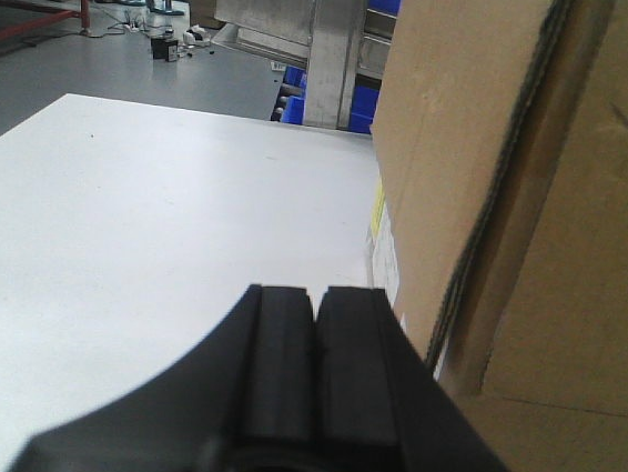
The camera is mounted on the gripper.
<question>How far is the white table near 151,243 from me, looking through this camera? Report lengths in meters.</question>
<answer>0.437m from the camera.</answer>
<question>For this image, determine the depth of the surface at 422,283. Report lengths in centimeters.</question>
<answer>Depth: 20.9cm.</answer>
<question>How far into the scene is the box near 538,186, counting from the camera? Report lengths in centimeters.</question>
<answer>Around 13.6cm.</answer>
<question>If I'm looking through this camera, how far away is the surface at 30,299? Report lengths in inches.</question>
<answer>Maybe 14.3in.</answer>
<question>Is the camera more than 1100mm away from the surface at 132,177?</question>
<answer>no</answer>
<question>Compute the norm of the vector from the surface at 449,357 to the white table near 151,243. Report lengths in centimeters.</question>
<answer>It comes to 31.4cm.</answer>
